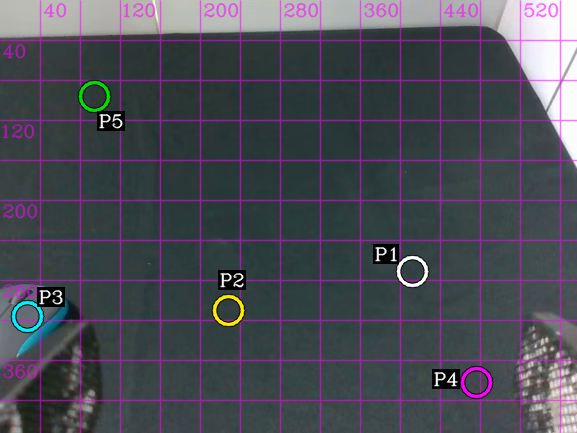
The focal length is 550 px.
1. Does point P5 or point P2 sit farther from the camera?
point P5
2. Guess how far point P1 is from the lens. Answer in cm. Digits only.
44.7
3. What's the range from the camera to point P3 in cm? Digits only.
37.6
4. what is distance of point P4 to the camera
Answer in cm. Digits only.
38.8
